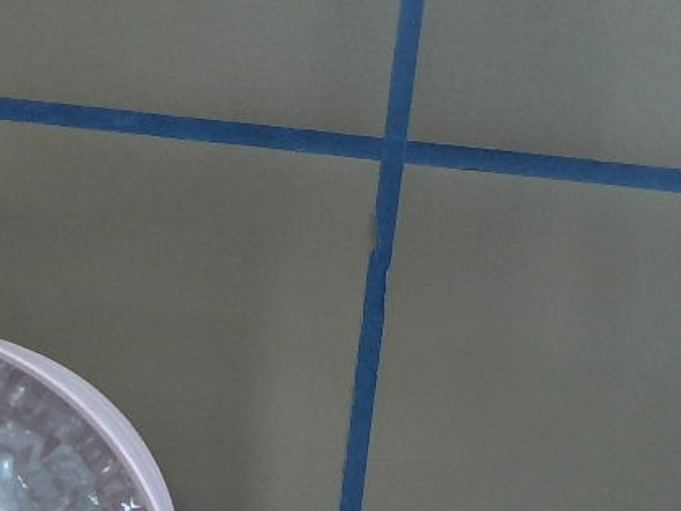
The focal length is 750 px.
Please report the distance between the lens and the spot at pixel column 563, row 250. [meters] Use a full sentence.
From where the picture was taken, the spot at pixel column 563, row 250 is about 0.334 m away.
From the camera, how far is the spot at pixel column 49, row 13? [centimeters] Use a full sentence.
The depth of the spot at pixel column 49, row 13 is 33.7 cm.
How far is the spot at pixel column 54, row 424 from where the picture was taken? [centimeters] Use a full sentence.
The distance between the lens and the spot at pixel column 54, row 424 is 28.3 cm.
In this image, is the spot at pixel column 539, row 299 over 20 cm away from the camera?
Yes
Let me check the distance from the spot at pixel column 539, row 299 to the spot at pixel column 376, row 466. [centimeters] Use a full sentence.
The distance separating the spot at pixel column 539, row 299 and the spot at pixel column 376, row 466 is roughly 10.4 cm.
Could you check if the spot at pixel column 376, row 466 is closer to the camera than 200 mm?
No
